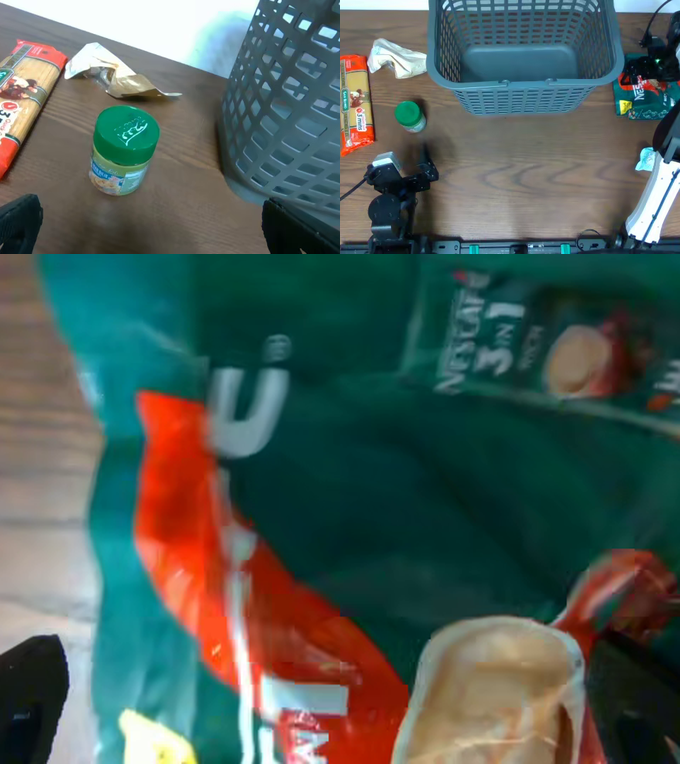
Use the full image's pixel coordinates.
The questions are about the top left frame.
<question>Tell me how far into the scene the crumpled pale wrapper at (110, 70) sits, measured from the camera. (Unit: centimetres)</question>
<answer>39.7 cm</answer>
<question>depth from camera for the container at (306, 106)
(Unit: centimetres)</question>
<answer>21.1 cm</answer>
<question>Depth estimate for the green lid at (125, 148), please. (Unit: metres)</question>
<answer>0.207 m</answer>
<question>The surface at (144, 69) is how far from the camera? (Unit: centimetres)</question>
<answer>52.0 cm</answer>
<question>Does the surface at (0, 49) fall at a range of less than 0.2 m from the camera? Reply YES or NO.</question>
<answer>NO</answer>
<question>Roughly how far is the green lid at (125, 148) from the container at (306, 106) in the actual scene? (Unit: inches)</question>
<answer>6.5 in</answer>
